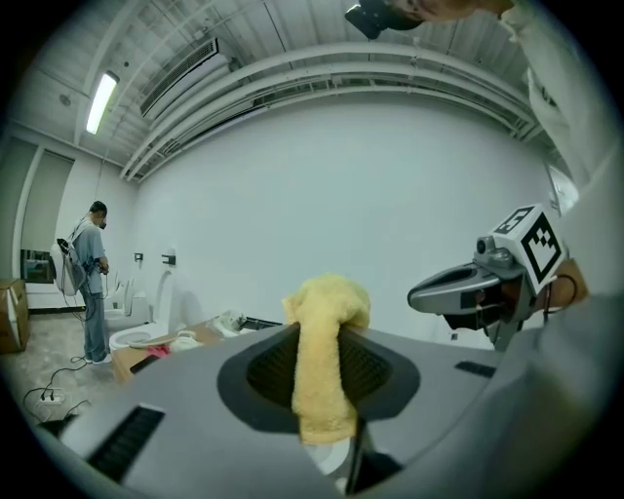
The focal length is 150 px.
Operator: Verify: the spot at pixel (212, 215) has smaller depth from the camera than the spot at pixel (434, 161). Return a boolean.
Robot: False
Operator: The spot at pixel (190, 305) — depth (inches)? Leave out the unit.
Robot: 43
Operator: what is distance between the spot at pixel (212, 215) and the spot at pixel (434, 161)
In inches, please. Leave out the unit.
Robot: 70
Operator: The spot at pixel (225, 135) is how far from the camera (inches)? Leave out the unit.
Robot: 47
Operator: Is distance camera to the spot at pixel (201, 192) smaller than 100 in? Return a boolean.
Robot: True
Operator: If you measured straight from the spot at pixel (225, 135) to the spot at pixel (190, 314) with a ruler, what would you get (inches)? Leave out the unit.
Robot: 73
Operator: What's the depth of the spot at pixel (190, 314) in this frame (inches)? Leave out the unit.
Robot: 43
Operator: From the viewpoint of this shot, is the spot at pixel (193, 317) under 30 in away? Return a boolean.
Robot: False
